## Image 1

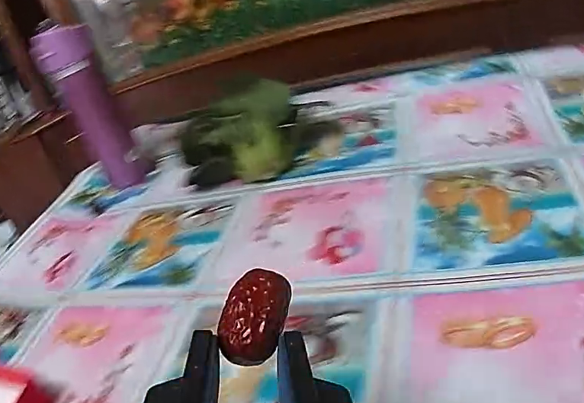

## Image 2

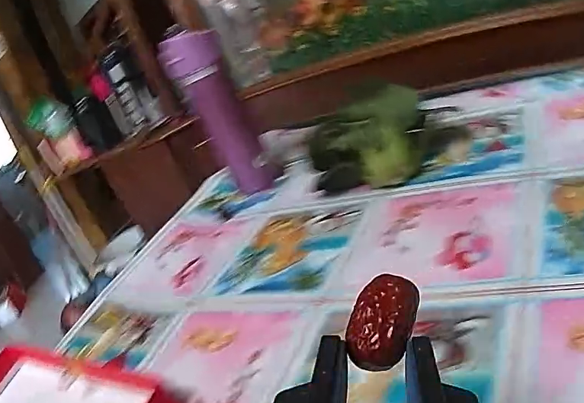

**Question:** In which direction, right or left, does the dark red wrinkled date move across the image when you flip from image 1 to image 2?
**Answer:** right

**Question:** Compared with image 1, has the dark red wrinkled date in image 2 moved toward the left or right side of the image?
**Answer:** right

